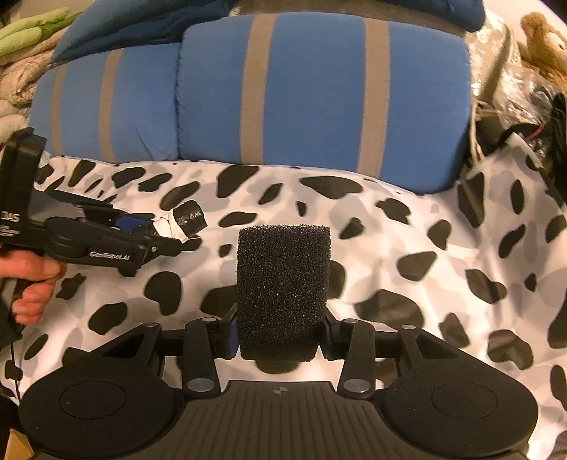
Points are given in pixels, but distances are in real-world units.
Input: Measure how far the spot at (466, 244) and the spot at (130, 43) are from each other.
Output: 32.4 in
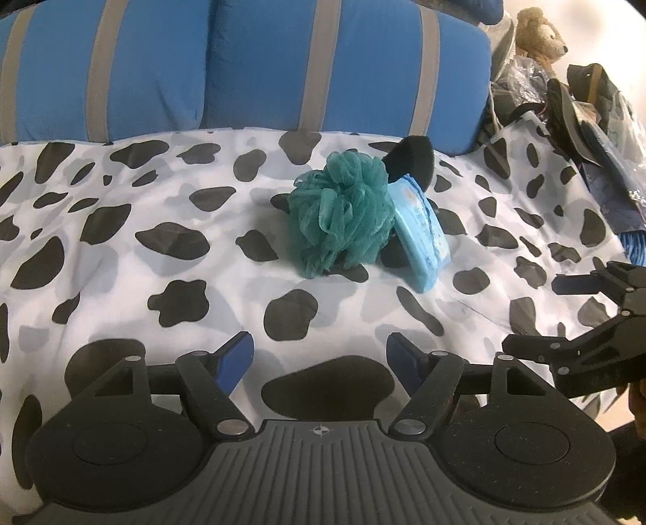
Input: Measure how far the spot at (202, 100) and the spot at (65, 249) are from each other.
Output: 13.6 in
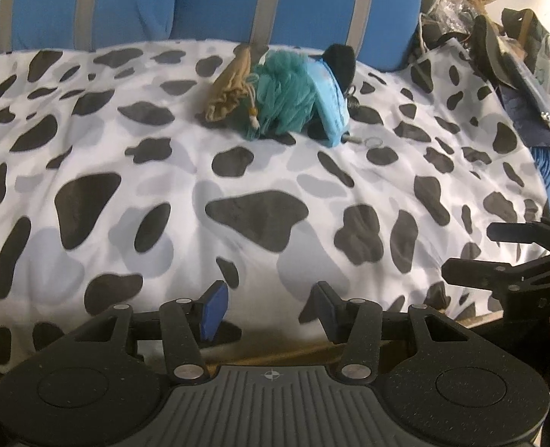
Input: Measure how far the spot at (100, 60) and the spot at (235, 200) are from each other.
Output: 17.9 in
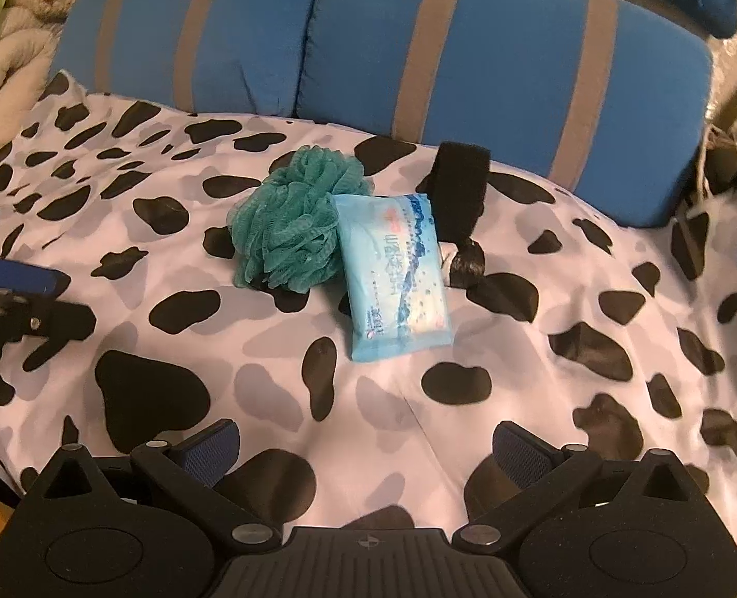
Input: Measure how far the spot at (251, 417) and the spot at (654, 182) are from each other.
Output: 21.9 in
